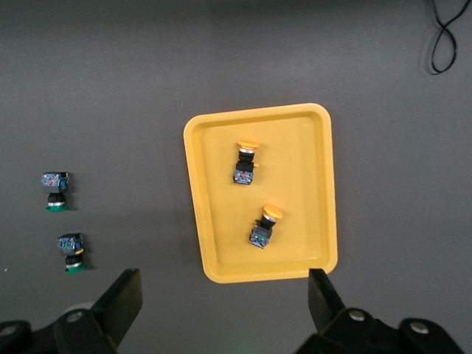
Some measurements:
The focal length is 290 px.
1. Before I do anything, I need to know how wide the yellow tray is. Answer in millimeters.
263 mm.
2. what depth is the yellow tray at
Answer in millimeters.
554 mm.
